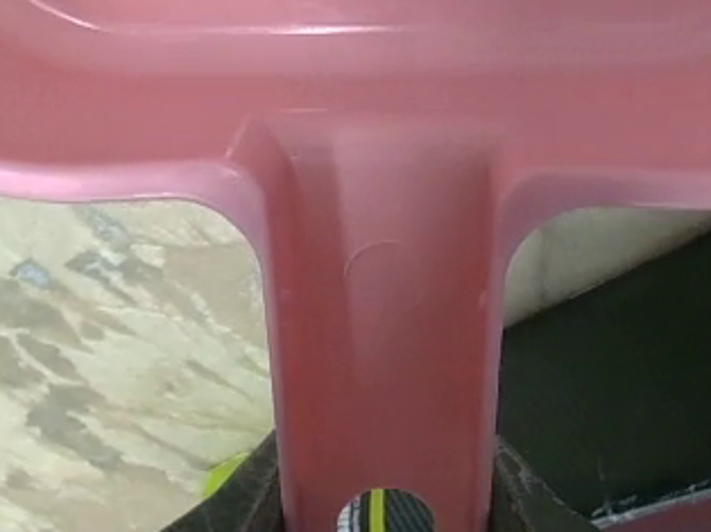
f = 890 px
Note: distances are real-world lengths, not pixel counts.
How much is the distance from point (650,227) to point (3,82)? 4.6 inches
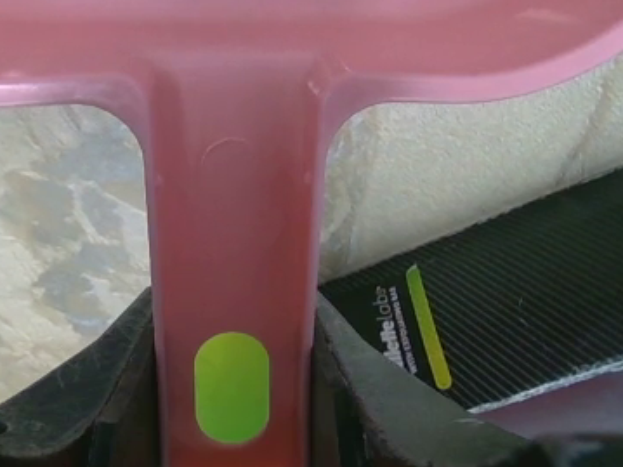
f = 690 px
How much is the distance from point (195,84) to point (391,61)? 1.2 inches
